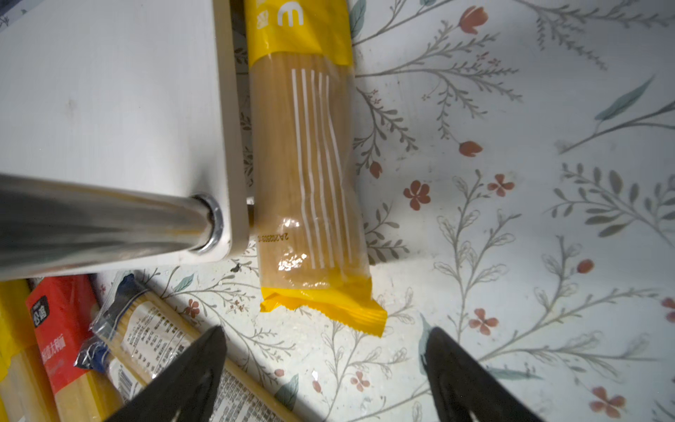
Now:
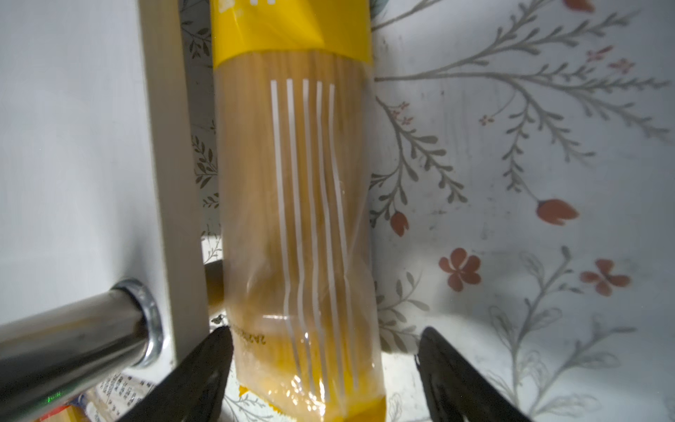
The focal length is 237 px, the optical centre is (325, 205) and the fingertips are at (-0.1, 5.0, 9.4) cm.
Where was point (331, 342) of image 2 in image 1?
[333, 229]
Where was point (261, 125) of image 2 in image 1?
[283, 97]
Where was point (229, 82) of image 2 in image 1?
[261, 71]
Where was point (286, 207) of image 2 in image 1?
[302, 147]
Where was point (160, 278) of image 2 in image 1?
[223, 191]
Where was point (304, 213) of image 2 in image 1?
[314, 151]
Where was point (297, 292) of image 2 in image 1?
[310, 199]
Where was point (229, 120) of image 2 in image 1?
[261, 96]
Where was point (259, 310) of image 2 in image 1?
[283, 215]
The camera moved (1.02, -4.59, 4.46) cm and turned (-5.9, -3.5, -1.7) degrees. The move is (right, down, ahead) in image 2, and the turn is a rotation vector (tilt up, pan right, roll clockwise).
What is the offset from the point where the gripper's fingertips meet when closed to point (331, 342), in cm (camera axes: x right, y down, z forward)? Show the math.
In image 1: (333, 229)
Lens distortion: small
Without the rotation = (333, 229) rotated by (5.9, 3.5, 1.7) degrees = (347, 205)
Parallax in y = 205 − 342 = -137 px
Pixels from centre = 205 − 205 = 0 px
Depth = (focal length × move down − pixels from centre × move ahead) ÷ parallax = (237 × (-4.59) − 0 × 4.46) ÷ (-137) = (-1087.83 − 0) ÷ (-137) = -1087.83 ÷ (-137) = 7.9 cm
Right of the camera ≈ 0.2 cm
Down from the camera ≈ 4.3 cm
Offset = (right, down, depth) − fingertips = (0.2, 4.3, 7.9) − (-0.1, 5.0, 9.4) = (0.3, -0.7, -1.5) cm
Between the fingers? maybe
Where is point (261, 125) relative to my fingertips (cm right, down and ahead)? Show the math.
In image 1: (283, 97)
Lens distortion: small, but non-square pixels can throw off triangulation
Depth by eye ≈ 8.8 cm
Right of the camera ≈ -2.4 cm
Down from the camera ≈ -2.8 cm
Offset = (right, down, depth) − fingertips = (-2.4, -2.8, 8.8) − (-0.1, 5.0, 9.4) = (-2.3, -7.8, -0.6) cm
Between the fingers? no
